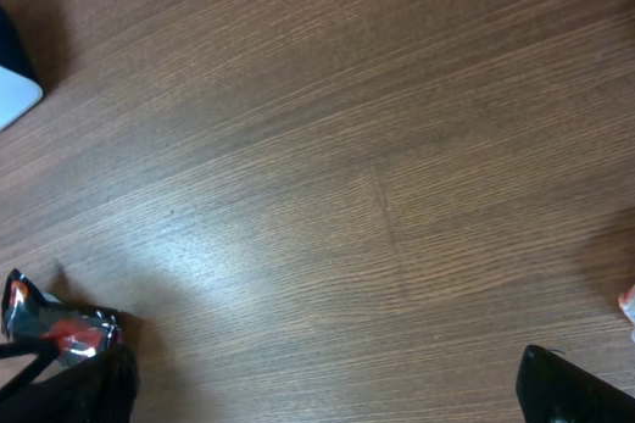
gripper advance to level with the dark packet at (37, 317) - 203 mm.
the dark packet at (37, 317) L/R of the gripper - Left.
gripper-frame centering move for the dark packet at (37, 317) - Left: 256 mm / down: 150 mm.
